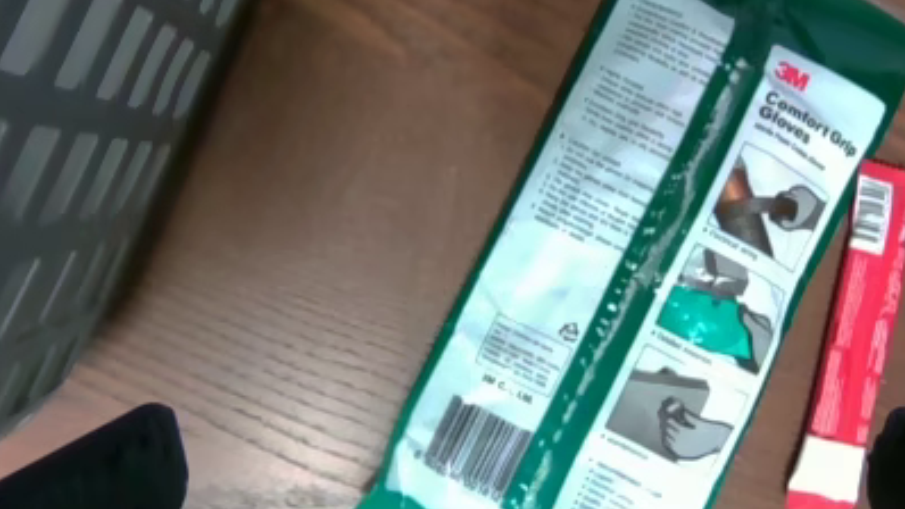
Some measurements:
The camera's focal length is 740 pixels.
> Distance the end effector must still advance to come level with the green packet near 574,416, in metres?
Around 0.161 metres forward.
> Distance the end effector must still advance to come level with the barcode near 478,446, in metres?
Around 0.153 metres forward.
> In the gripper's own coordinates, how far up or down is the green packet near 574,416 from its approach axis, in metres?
The gripper's vertical error to the green packet near 574,416, expressed in its own frame, is 0.147 metres down.
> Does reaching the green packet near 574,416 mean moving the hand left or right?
Hmm, right.
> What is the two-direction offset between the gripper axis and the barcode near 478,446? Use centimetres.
To line the gripper up with the barcode near 478,446 in its own frame, it should move 1.7 centimetres to the left and 15.6 centimetres down.
